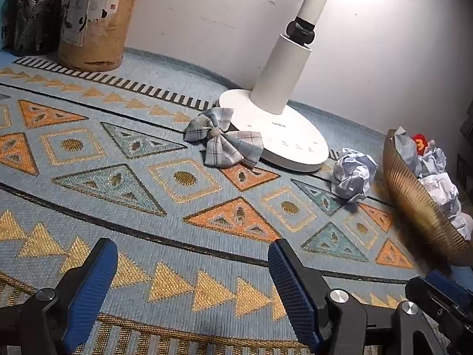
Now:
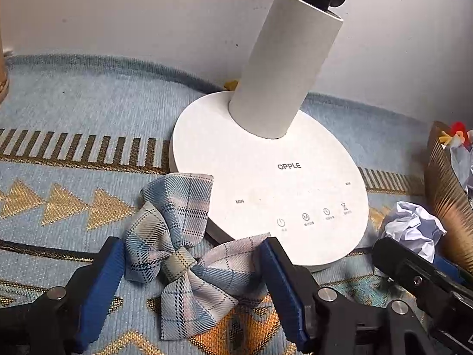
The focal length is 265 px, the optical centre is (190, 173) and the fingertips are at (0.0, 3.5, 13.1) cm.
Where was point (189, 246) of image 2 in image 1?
[220, 128]
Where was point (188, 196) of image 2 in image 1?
[221, 115]
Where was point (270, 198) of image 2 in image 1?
[265, 131]
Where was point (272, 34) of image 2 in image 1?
[274, 58]
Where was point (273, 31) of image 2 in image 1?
[274, 56]
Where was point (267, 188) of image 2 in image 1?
[266, 131]
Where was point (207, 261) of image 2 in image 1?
[229, 134]
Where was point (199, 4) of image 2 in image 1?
[240, 40]
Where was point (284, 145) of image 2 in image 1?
[277, 118]
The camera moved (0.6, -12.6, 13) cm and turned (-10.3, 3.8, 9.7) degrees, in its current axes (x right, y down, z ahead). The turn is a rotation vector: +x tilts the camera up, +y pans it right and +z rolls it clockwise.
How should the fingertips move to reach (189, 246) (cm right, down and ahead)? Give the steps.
Match in image 1: (220, 128)
Lens distortion: small
Corrected for the turn = (220, 128) rotated by (10.3, -3.8, -9.7) degrees = (191, 74)
Shift in y = 74 - 246 = -172 px
Pixels from centre = 74 - 173 = -99 px
Depth = (focal length * move down - pixels from centre * move ahead) / shift = (265 * (-12.6) - (-99) * 13) / (-172) = (-3339 - (-1287)) / (-172) = -2052 / (-172) = 11.9 cm
Right of the camera = (x - centre x) * depth / focal length = (189 - 190) * 11.9 / 265 = 0.0 cm
Down from the camera = (y - centre y) * depth / focal length = (246 - 173) * 11.9 / 265 = 3.3 cm
From the fingertips = (right, down, depth) - fingertips = (0.0, 3.3, 11.9) - (0.0, 3.5, 13.1) = (0.0, -0.2, -1.2) cm
Between the fingers? yes
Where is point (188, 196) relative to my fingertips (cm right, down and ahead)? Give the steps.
Match in image 1: (221, 115)
Lens distortion: small
Corrected for the turn = (221, 115) rotated by (10.3, -3.8, -9.7) degrees = (190, 60)
Shift in y = 60 - 196 = -136 px
Pixels from centre = 60 - 173 = -113 px
Depth = (focal length * move down - pixels from centre * move ahead) / shift = (265 * (-12.6) - (-113) * 13) / (-136) = (-3339 - (-1469)) / (-136) = -1870 / (-136) = 13.8 cm
Right of the camera = (x - centre x) * depth / focal length = (188 - 190) * 13.8 / 265 = -0.1 cm
Down from the camera = (y - centre y) * depth / focal length = (196 - 173) * 13.8 / 265 = 1.2 cm
From the fingertips = (right, down, depth) - fingertips = (-0.1, 1.2, 13.8) - (0.0, 3.5, 13.1) = (-0.1, -2.3, 0.7) cm
Between the fingers? no
